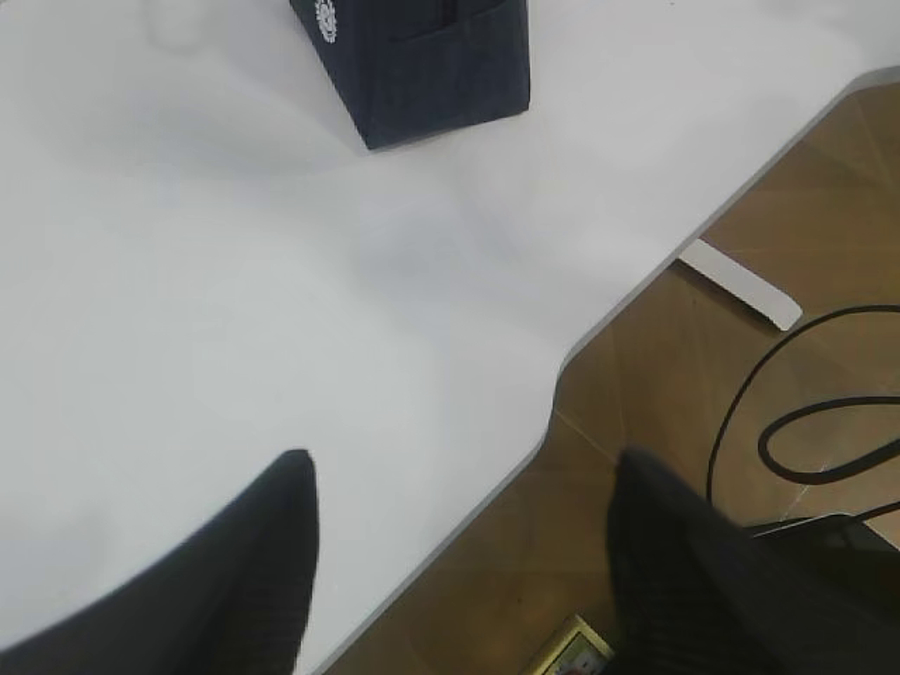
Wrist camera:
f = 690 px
Relative to the gripper's fingertips, the bag at <416, 69> is positioned 1in to the left, 2in up and 14in forward.
